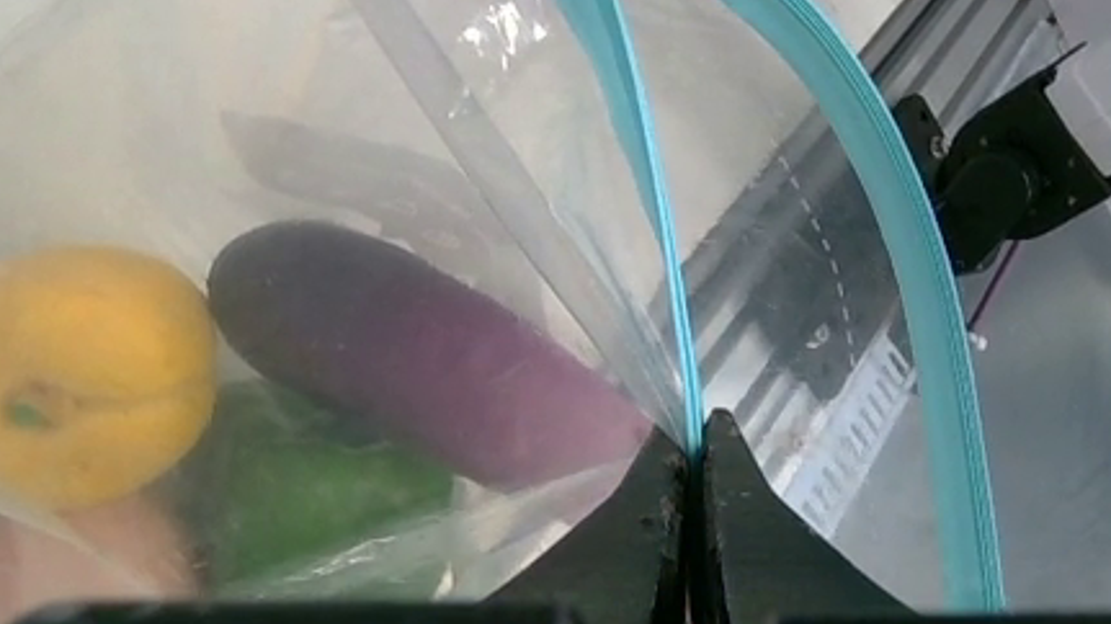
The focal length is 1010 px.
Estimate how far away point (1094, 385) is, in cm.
70.9
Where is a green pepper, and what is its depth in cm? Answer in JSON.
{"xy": [297, 491], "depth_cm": 30.8}
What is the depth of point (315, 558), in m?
0.311
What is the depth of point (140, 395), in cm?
28.6
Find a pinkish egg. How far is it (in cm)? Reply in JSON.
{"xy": [65, 563], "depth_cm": 28.2}
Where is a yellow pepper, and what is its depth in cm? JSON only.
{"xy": [65, 375], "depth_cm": 27.8}
